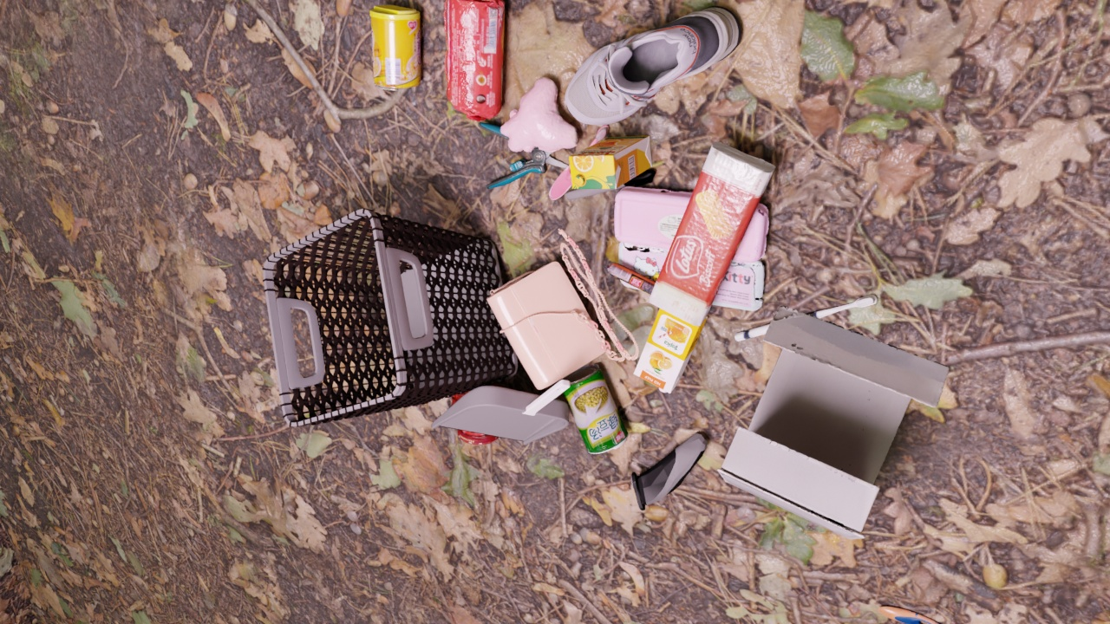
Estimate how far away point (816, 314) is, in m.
0.997
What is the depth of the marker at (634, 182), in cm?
106.1
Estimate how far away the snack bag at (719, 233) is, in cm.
96.7
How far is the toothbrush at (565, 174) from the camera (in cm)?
106.6
